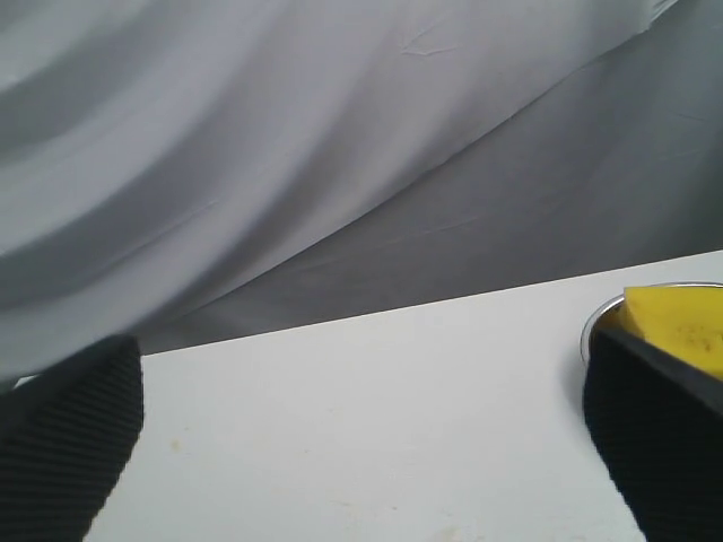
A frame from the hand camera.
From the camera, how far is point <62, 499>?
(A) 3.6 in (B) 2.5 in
(A)

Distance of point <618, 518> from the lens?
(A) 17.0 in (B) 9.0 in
(A)

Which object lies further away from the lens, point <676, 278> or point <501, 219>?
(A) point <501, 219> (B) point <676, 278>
(A)

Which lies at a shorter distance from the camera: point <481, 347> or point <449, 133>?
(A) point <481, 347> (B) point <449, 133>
(A)

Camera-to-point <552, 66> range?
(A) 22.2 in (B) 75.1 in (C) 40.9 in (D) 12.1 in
(C)

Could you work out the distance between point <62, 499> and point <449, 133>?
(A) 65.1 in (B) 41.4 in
(B)

